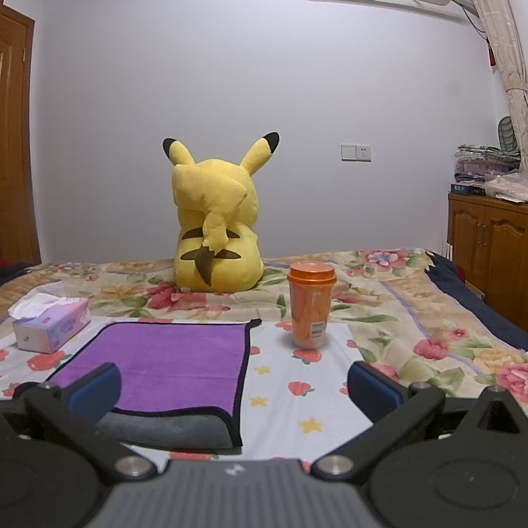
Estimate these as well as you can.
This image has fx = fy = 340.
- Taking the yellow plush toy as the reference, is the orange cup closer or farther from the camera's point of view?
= closer
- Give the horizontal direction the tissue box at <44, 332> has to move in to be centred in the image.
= right
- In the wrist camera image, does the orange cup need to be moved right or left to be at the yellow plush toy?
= left
